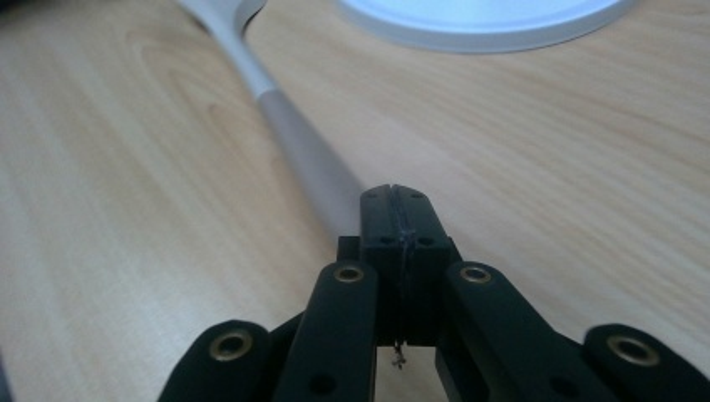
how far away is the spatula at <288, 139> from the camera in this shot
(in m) 0.173
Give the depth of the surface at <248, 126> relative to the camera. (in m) 0.185
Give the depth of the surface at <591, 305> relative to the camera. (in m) 0.119
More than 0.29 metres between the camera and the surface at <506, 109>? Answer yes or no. No.
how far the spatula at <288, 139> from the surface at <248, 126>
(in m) 0.027
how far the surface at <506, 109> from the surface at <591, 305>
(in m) 0.094
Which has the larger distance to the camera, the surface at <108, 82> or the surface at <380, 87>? surface at <108, 82>
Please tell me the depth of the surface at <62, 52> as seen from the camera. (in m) 0.244
